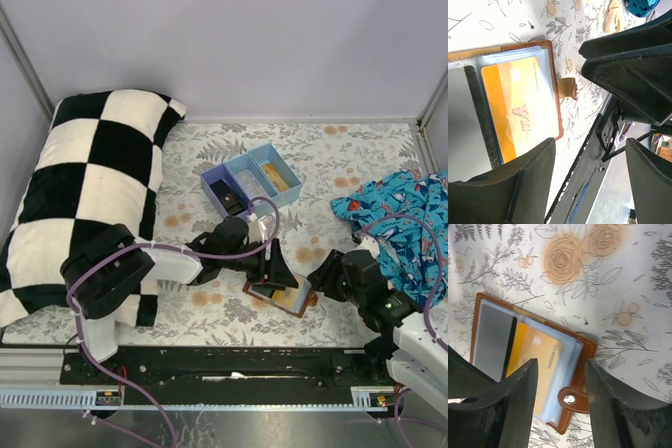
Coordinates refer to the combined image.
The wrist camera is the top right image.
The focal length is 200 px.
Q: Say which is nearer to the lens: the spot at pixel (549, 90) or the spot at pixel (503, 110).
A: The spot at pixel (503, 110) is closest.
Q: Need depth of the yellow card located at (519, 103) from the camera. A rough figure will do.
A: The yellow card located at (519, 103) sits about 7 in away.
Q: Distance of the spot at pixel (485, 81) from camera < 2.6 in? Answer yes or no.
A: no
Q: Tell me which of the spot at pixel (588, 197) and the spot at pixel (486, 112) sits nearer to the lens.
A: The nearer one is the spot at pixel (486, 112).
Q: In the actual world, the yellow card located at (519, 103) is how far from the spot at pixel (588, 197)? A rough figure will do.
A: It comes to 9 in.
Q: What's the depth to the spot at pixel (462, 20)? A rough figure will do.
A: It's about 5 in away.
